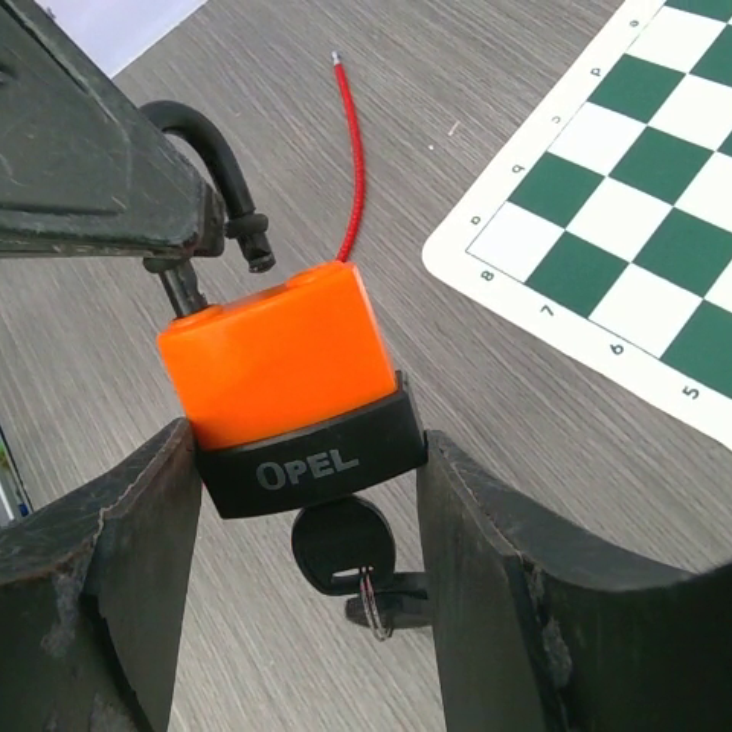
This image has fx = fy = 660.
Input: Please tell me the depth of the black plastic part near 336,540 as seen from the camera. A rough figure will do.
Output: approx. 139 mm
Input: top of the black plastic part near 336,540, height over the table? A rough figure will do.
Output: approx. 182 mm
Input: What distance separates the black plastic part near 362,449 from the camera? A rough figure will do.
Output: approx. 128 mm
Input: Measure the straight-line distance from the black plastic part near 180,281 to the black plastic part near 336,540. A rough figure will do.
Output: approx. 62 mm
